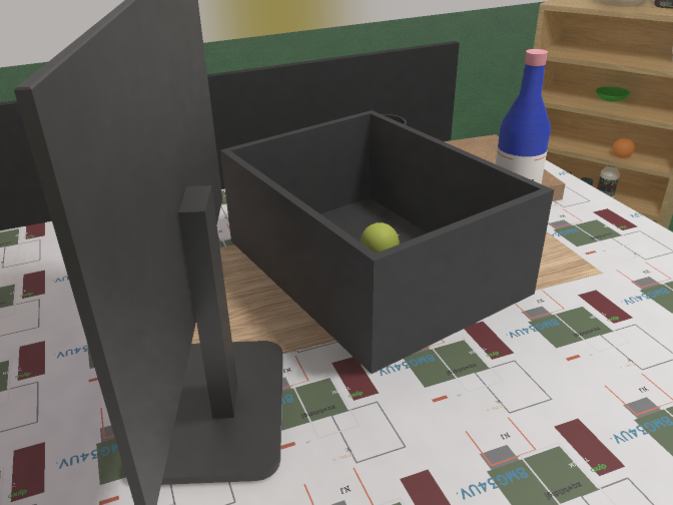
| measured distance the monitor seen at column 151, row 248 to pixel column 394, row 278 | 334 mm |
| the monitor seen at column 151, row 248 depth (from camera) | 478 mm |
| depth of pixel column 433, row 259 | 762 mm |
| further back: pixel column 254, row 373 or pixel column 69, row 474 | Pixel column 254, row 373 |
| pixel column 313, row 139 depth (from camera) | 1066 mm |
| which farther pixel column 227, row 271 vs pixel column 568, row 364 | Pixel column 227, row 271 |
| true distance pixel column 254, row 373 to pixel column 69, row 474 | 237 mm |
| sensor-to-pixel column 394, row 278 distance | 735 mm |
